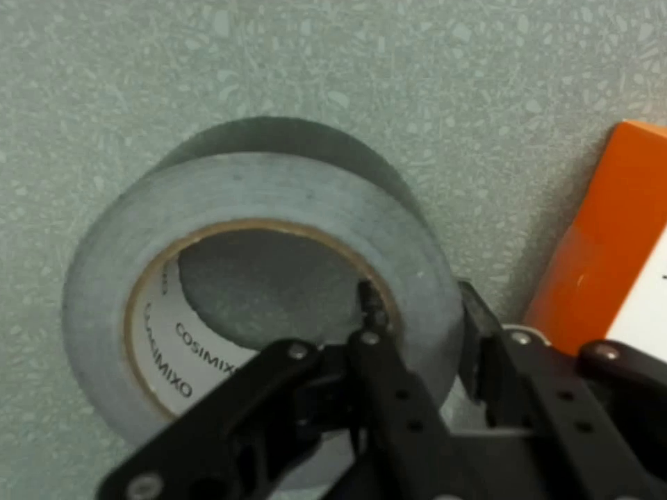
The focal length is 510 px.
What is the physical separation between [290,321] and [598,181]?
12.5 centimetres

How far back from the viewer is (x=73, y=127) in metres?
0.17

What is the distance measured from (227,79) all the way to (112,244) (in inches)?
2.69

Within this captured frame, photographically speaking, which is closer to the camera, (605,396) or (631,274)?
(605,396)

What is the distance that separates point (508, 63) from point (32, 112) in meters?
0.16

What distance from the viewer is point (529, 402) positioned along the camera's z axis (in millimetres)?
103

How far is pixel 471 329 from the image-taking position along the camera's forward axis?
14.6cm

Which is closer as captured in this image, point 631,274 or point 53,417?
point 631,274

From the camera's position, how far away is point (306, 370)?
0.12m

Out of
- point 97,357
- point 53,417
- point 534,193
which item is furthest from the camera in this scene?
point 53,417

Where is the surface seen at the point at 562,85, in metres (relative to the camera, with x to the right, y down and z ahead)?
(0.075, -0.054, 0.170)

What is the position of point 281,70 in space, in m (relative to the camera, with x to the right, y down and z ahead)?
(-0.017, -0.059, 0.166)

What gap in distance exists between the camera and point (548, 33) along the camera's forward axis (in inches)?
6.44

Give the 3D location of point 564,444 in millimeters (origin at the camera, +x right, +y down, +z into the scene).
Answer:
(38, 32, 85)

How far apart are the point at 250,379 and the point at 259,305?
0.10m

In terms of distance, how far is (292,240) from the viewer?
192 millimetres

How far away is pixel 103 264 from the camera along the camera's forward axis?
13.5 cm

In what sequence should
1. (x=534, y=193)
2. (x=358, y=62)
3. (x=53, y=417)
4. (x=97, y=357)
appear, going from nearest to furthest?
(x=97, y=357), (x=358, y=62), (x=534, y=193), (x=53, y=417)

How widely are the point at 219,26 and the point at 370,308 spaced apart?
0.328ft

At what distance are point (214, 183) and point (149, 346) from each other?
6.5cm

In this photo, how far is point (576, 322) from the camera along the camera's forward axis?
17.7 centimetres

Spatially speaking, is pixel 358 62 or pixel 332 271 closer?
pixel 358 62

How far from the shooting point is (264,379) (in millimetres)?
110
